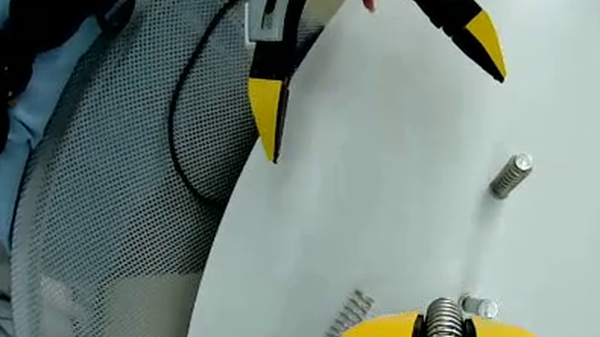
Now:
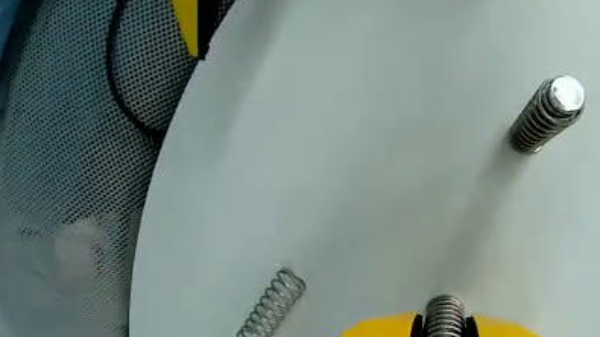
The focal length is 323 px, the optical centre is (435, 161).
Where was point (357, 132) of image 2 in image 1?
[394, 197]
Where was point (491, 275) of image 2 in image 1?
[491, 275]
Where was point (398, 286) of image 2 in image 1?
[435, 291]
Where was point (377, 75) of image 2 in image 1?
[401, 159]
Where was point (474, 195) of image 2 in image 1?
[473, 227]
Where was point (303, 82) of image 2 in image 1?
[348, 165]
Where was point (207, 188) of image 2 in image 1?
[275, 245]
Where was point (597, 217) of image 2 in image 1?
[550, 231]
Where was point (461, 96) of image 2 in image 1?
[456, 169]
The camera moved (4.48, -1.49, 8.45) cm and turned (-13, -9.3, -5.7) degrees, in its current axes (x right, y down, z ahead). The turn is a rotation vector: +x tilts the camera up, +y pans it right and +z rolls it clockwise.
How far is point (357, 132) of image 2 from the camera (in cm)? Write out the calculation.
In image 1: (394, 197)
Lens distortion: small
With the camera's turn undone = (394, 197) rotated by (13, 9.3, 5.7) degrees = (447, 122)
Disparity in x = 447 - 357 = 90 px
Pixels from centre = 447 - 435 = 12 px
Depth = (focal length × move right - pixels from centre × move ahead) / disparity = (323 × 4.48 - 12 × 8.45) / 90 = (1447.04 - 101.4) / 90 = 1345.64 / 90 = 15.0 cm
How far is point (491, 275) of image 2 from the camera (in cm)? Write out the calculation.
In image 1: (491, 275)
Lens distortion: too large to triangulate
Depth ≈ 13.6 cm
